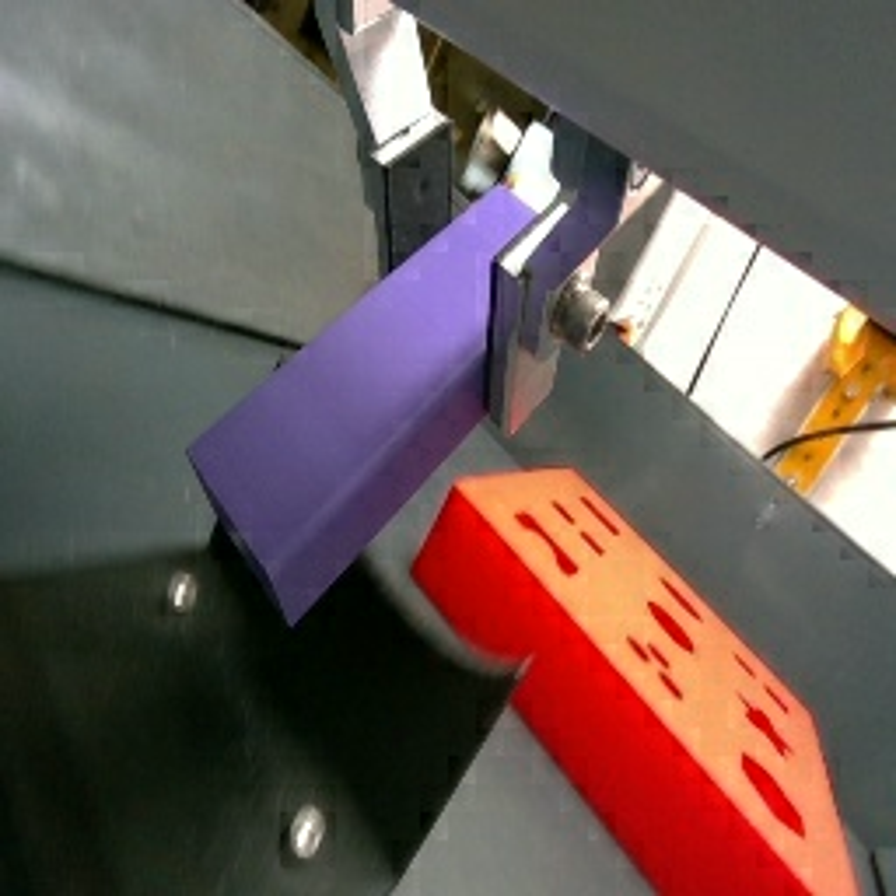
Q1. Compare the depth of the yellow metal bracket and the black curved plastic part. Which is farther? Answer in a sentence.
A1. For the yellow metal bracket versus the black curved plastic part, the deeper object is the yellow metal bracket.

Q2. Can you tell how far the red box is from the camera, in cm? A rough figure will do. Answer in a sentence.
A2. Measured from the camera, the red box is 24 cm away.

